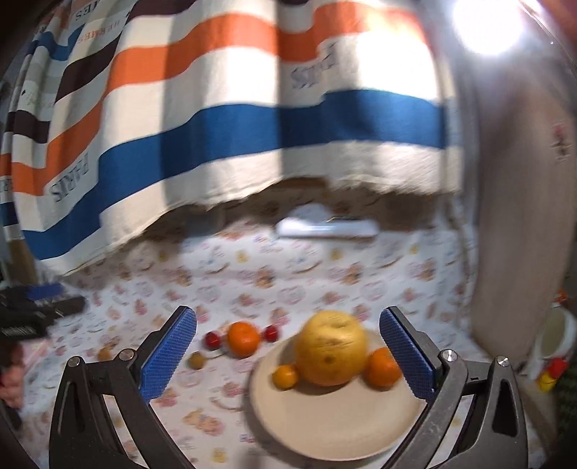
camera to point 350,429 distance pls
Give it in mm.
About 157 millimeters from the camera.
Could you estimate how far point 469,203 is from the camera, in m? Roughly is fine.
It's roughly 0.29 meters from the lens.
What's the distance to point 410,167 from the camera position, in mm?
211 millimeters.
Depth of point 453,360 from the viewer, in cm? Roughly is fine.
About 6 centimeters.
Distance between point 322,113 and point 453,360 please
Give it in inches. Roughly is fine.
Around 11 inches, point to point.
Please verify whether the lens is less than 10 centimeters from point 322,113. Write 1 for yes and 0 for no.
0
